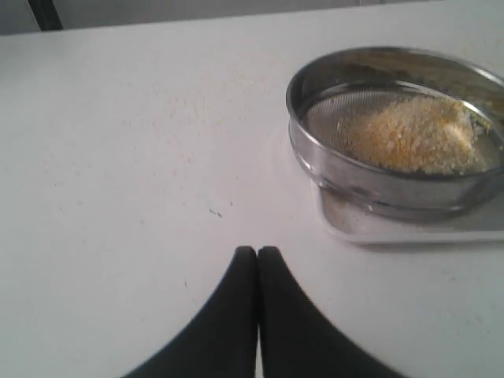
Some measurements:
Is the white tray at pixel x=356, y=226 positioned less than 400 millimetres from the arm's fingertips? yep
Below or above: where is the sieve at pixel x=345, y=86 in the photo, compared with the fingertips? above
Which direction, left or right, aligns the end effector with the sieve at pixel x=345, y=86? right
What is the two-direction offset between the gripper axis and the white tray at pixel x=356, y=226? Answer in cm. 8.4 centimetres to the right, then 8.1 centimetres down
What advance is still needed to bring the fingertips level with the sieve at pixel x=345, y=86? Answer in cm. 33.9 centimetres
